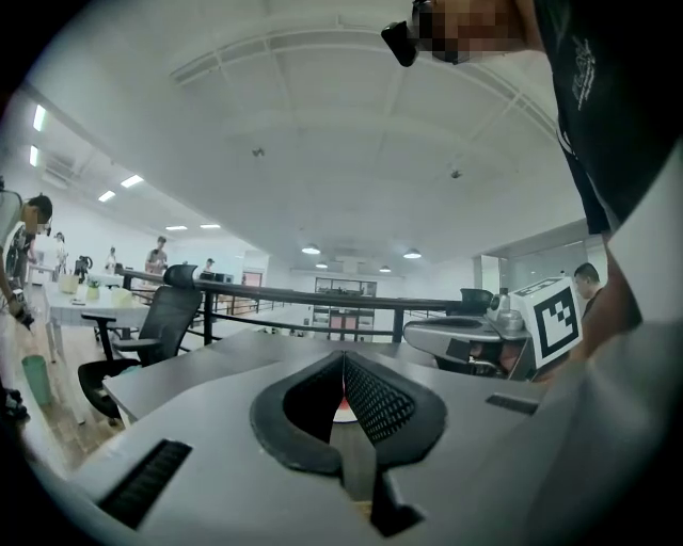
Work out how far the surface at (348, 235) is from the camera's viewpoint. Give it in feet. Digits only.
18.1
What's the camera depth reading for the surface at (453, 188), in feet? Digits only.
9.7
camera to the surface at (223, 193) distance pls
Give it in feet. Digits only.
8.3
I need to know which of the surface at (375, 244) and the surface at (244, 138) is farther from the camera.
surface at (375, 244)
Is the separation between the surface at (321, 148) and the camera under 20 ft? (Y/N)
Y
